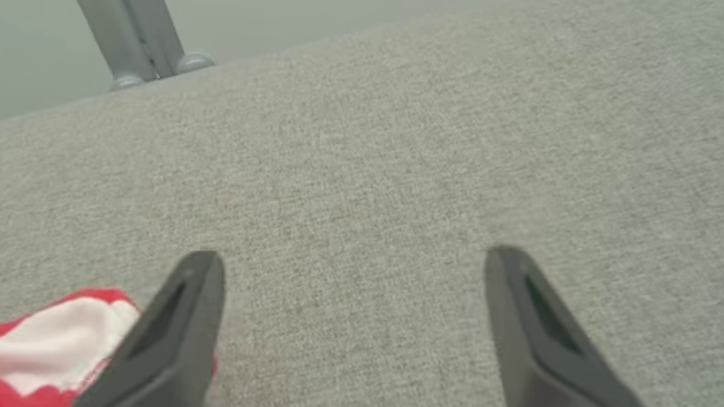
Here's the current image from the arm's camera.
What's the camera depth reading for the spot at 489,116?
25.1 cm

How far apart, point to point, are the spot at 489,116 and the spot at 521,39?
6.6 cm

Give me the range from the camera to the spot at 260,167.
24.7 cm

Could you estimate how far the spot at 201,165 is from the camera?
25.6 cm

